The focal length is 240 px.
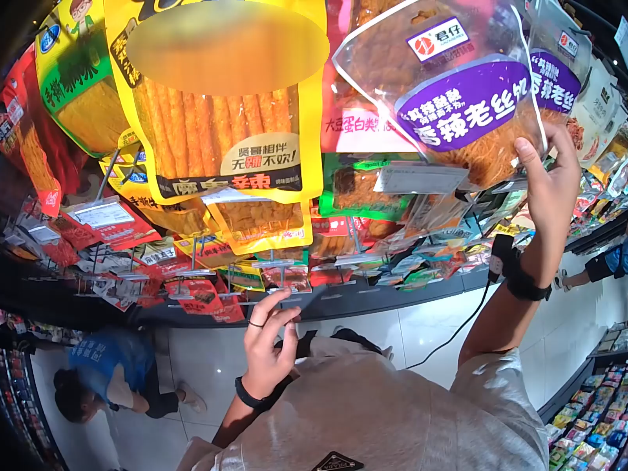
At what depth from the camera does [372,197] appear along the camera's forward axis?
0.412 metres

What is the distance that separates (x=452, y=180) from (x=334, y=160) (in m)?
0.162

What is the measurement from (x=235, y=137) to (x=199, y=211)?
27.3 centimetres

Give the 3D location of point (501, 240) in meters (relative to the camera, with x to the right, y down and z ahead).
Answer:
(0.253, 0.006, 0.254)

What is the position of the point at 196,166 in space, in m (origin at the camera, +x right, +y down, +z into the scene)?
(-0.090, -0.052, 0.162)

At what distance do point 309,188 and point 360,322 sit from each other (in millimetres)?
1476

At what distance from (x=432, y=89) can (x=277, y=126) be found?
0.413 feet

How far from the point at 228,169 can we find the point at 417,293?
135.8 cm

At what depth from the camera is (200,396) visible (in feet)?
3.840

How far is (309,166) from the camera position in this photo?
0.182m

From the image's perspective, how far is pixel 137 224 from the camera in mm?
401

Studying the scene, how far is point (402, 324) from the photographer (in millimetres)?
1484

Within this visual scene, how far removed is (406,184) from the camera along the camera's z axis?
0.226 meters

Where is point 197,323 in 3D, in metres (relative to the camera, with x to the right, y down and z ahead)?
(-0.774, 0.573, 1.383)

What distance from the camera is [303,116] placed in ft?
0.494

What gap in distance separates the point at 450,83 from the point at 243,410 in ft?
1.600

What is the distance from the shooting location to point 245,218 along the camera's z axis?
40.1 cm

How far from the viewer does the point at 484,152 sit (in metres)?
0.186
